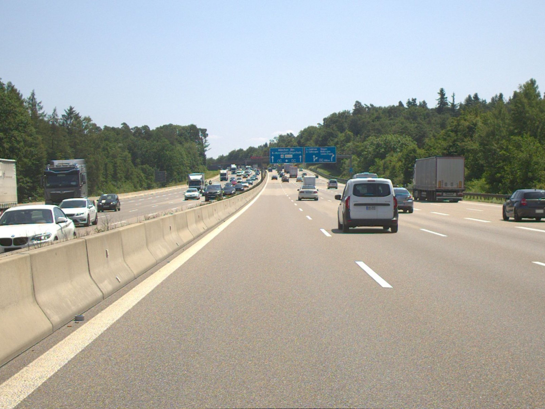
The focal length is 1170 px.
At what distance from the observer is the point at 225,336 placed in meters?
11.9

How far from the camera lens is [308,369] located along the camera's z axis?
9738 millimetres

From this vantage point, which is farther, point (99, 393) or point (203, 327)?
point (203, 327)

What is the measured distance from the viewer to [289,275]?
19829 millimetres

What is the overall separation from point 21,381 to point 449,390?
130 inches

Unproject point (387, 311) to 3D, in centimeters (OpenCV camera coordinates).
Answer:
(141, 130, 1428)

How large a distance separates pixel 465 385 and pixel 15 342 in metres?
3.96

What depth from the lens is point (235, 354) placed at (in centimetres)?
1046

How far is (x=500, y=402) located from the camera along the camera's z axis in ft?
27.2

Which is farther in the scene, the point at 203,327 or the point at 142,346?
the point at 203,327

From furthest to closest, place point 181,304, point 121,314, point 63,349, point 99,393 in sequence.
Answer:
point 181,304 > point 121,314 > point 63,349 > point 99,393

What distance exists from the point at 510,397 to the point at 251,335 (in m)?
3.86

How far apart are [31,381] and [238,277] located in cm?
1017

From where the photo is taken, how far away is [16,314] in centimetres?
1075

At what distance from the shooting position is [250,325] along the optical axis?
12.7 metres

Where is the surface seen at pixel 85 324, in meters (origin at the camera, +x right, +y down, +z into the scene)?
(-2.04, 1.30, 12.73)

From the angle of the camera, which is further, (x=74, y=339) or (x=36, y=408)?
(x=74, y=339)

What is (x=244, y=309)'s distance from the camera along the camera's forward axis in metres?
14.4

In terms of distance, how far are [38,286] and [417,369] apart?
414 cm

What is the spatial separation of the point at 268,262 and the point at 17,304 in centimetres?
1260

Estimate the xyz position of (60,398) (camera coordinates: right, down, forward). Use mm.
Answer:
(-1523, 1385, 8396)

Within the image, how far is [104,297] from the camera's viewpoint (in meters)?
14.8

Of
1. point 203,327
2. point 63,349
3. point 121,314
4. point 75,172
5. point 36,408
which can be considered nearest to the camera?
point 36,408
